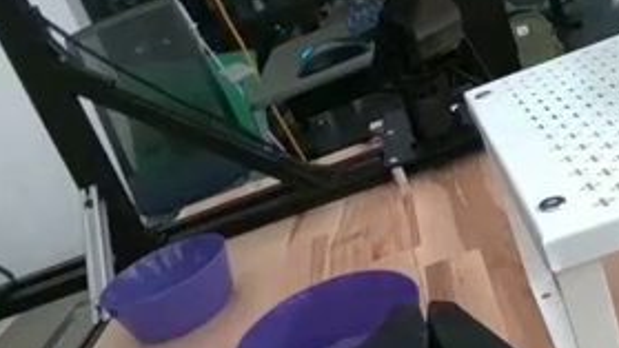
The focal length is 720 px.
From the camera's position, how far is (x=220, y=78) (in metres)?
2.96

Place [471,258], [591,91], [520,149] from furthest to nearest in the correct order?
[471,258] > [591,91] > [520,149]

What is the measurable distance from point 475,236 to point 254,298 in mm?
201

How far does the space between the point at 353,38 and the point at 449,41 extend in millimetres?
537

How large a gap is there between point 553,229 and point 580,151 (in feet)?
0.20

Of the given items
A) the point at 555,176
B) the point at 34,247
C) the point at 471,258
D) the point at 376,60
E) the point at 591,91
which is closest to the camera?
the point at 555,176

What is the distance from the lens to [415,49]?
0.70m

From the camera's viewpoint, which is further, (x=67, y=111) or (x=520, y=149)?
(x=67, y=111)

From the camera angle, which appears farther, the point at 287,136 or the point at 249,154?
the point at 287,136

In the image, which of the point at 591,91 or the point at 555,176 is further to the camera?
the point at 591,91

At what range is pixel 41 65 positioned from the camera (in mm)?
769

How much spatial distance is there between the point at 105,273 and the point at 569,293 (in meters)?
0.62

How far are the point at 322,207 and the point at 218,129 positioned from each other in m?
0.14

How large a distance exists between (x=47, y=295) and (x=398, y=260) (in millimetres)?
486

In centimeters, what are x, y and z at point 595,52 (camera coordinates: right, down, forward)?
(15.9, -6.8, 39.6)

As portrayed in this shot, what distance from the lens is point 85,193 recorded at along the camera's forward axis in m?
0.81

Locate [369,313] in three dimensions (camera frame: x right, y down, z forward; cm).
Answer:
(4.0, 9.2, 47.1)

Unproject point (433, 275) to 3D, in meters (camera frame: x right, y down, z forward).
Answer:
(0.093, 0.076, 0.534)

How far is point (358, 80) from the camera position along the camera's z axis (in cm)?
113.6

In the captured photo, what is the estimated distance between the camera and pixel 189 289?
603 millimetres

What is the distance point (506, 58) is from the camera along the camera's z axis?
1156 mm

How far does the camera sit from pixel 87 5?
11.998 ft

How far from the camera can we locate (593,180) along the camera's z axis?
24.8 cm
